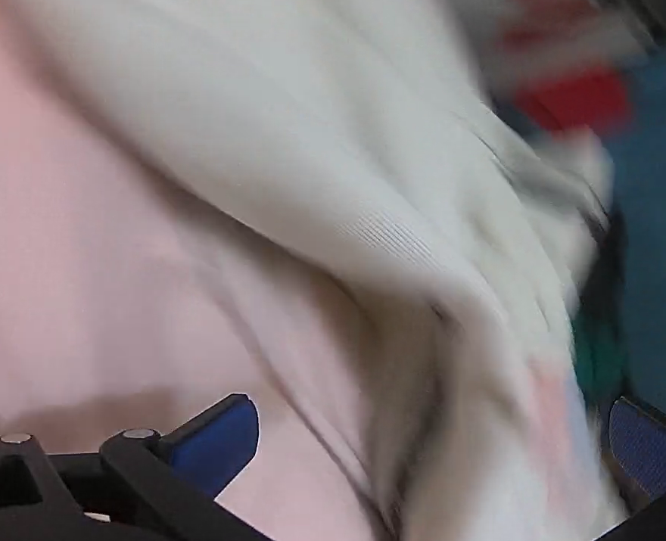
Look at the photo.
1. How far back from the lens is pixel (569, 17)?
Roughly 1.16m from the viewpoint.
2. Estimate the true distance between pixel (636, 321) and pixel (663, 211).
Approximately 0.40m.
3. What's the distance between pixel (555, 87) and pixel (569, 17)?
The distance is about 0.18m.
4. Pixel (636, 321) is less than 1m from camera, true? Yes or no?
No
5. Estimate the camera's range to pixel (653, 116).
About 1.43m from the camera.
